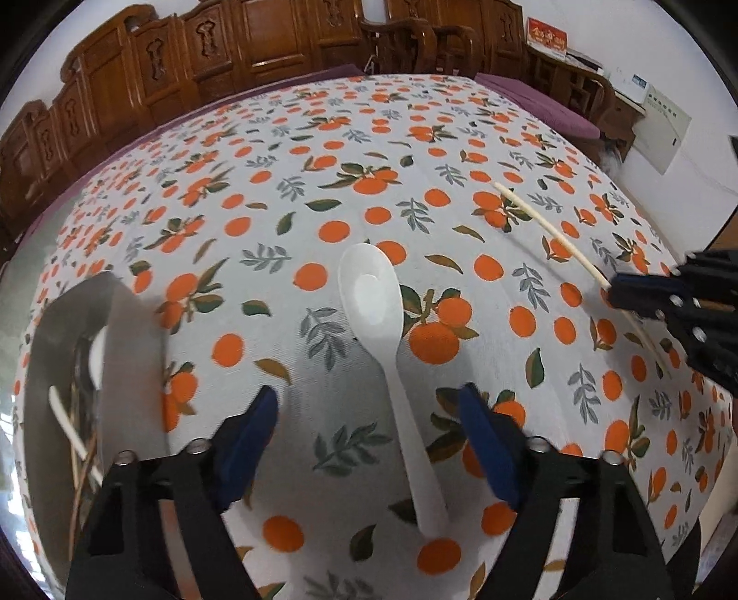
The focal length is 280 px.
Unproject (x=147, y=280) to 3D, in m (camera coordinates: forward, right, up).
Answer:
(0.178, -0.179, 0.027)

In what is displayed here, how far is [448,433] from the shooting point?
0.128 m

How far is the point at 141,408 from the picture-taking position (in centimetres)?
11.1

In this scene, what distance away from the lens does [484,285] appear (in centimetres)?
16.8

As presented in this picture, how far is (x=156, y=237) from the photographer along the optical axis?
20.3cm

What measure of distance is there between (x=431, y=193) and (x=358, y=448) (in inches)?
7.57

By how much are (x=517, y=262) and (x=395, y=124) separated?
0.739ft

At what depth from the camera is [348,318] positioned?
156 mm

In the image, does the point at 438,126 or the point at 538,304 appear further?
the point at 438,126

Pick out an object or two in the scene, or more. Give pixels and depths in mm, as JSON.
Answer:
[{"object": "matt woven cloth", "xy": [322, 369], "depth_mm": 145}, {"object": "white spoon", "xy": [382, 333], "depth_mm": 149}, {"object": "metal container", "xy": [134, 350], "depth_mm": 118}]

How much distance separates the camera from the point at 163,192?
23.9 cm

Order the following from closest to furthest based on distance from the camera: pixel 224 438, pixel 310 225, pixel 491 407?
1. pixel 224 438
2. pixel 491 407
3. pixel 310 225

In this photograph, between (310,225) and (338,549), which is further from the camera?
(310,225)

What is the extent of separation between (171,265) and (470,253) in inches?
8.88

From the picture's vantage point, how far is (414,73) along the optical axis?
1.667ft

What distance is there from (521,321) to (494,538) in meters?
0.126

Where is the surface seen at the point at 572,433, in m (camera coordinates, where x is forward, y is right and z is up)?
(0.121, 0.117, -0.068)

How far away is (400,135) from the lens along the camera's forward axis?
0.265 meters
